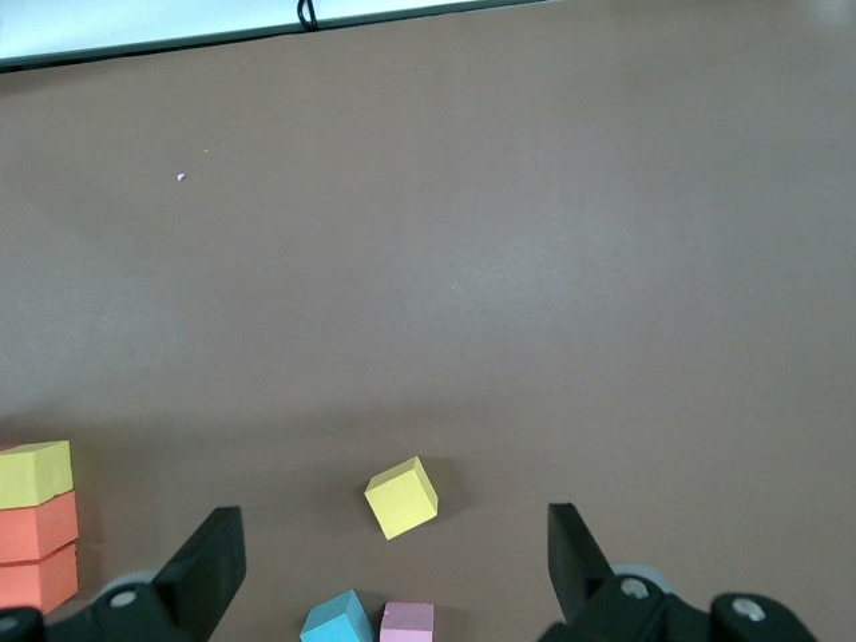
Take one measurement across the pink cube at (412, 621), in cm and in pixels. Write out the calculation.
Real span ≈ 5.8 cm
Endpoints: (383, 621), (432, 621)
Span in the image = 432 − 383 = 49 px
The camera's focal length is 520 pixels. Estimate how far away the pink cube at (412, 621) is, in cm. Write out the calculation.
Distance from the camera = focal length × real span / span in the image = 520 × 5.8 / 49 = 61.6 cm
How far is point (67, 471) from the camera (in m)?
0.64
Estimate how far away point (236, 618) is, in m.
0.65
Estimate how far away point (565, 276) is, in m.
0.63
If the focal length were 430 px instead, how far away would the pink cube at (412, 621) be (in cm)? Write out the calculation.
Distance from the camera = focal length × real span / span in the image = 430 × 5.8 / 49 = 50.9 cm
